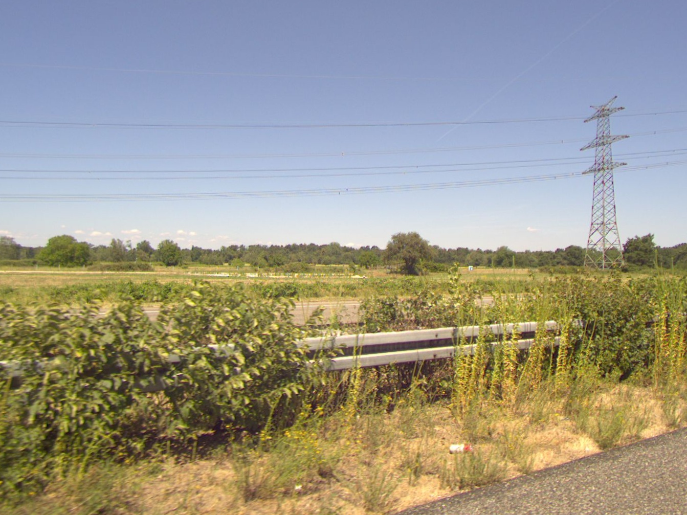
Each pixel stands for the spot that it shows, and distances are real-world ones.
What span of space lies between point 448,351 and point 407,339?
50 centimetres

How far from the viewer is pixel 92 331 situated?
3426 millimetres

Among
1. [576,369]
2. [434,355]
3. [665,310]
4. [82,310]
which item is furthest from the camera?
[665,310]

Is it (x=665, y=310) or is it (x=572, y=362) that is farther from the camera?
(x=665, y=310)

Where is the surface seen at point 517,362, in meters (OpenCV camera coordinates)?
(1.96, 1.14, 5.81)

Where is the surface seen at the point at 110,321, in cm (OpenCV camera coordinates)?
(-166, 44, 352)

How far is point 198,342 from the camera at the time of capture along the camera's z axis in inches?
150

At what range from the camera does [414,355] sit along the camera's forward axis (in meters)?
4.97

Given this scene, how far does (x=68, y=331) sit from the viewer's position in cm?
325

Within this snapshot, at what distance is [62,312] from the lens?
135 inches

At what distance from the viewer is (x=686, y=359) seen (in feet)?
22.1

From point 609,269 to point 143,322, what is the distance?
5.78 m

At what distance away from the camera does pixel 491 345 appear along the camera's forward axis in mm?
5472

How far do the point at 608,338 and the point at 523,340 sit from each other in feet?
3.84

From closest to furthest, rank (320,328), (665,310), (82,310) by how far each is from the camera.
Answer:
(82,310)
(320,328)
(665,310)

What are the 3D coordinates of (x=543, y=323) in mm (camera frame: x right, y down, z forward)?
(2295, 730, 5923)

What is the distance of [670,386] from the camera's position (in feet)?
19.2

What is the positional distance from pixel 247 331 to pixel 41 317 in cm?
159

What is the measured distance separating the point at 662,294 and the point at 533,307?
2137 millimetres

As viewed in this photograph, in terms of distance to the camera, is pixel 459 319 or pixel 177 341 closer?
pixel 177 341

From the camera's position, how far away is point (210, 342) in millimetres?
3810

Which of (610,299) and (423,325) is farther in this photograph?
(610,299)

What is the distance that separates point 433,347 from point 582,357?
2.15 metres
